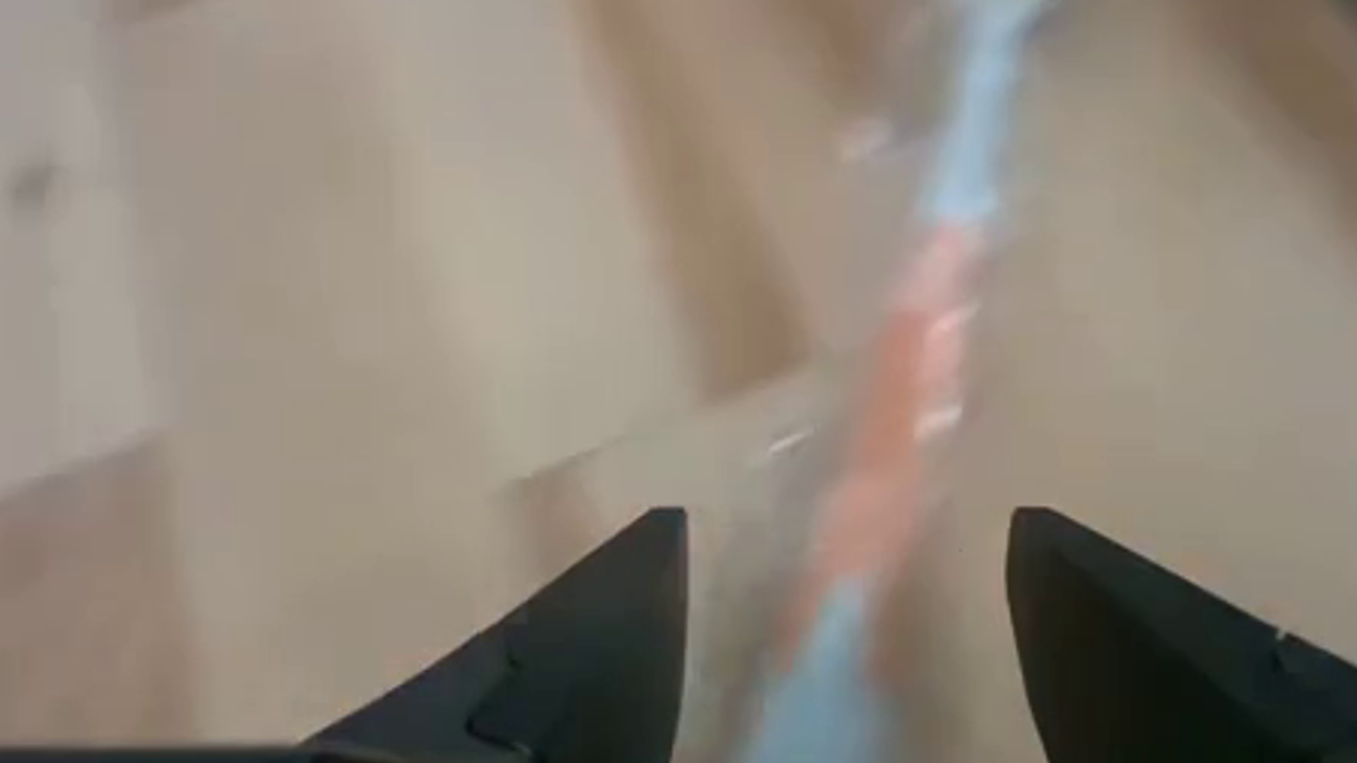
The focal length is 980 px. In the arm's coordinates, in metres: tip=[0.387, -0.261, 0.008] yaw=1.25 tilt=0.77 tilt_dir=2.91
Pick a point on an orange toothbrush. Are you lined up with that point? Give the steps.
Orange toothbrush: at (897, 399)
Going straight down, the gripper lands at: (866, 576)
Error right in the image ≈ 0.005 m
Error up in the image ≈ 0.024 m
Image right, in the arm's axes = (cos(yaw), sin(yaw)) = (cos(1.25), sin(1.25)) = (0.315, 0.949)
Image up, in the arm's axes = (-sin(yaw), cos(yaw)) = (-0.949, 0.315)
Move = error right × image right + error up × image up = 0.005 × (0.315, 0.949) + 0.024 × (-0.949, 0.315) = (-0.021, 0.012) m
New position = tip + move = (0.387, -0.261) + (-0.021, 0.012) = (0.366, -0.249) m
Distance to move = √((-0.021)² + 0.012²) = 0.024 m
Lined up (within 0.02 m)? 0.024 ≥ 0.02, so no
